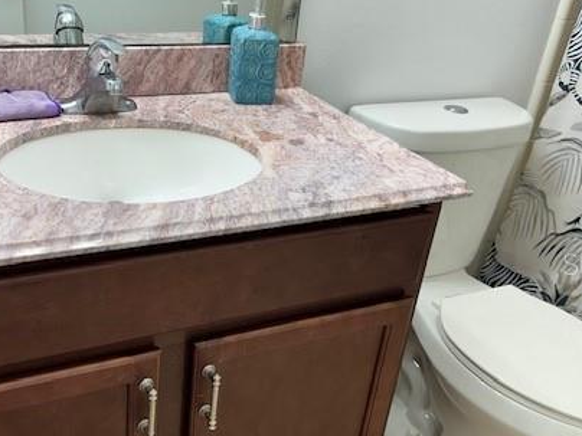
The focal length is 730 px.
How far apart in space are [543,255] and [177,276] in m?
1.14

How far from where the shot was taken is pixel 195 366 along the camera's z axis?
102 centimetres

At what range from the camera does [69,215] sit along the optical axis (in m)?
0.87

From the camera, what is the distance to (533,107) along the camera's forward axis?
1.84 m

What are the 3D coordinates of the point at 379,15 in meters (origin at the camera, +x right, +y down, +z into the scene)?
(0.18, -0.42, 1.55)

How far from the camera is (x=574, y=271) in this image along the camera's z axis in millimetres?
1742

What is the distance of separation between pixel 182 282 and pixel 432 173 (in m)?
0.44

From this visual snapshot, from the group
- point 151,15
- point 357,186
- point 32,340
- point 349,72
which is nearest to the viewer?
point 32,340

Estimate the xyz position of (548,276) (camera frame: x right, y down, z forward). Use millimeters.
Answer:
(616, 144, 1795)

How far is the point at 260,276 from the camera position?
1.01 metres

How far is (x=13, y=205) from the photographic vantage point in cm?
89

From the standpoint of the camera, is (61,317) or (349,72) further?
(349,72)

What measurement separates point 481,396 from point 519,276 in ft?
1.72

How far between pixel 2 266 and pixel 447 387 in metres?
1.01

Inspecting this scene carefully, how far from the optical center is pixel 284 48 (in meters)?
1.44

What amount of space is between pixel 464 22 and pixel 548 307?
25.6 inches

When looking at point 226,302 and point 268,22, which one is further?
point 268,22

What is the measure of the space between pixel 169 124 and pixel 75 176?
18 centimetres

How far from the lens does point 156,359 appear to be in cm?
97

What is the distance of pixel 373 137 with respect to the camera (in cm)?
126

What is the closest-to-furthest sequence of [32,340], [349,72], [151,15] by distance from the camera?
1. [32,340]
2. [151,15]
3. [349,72]

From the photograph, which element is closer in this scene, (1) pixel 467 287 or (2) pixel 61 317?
(2) pixel 61 317

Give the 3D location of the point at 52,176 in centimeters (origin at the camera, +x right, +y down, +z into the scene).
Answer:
(-38, -7, 115)
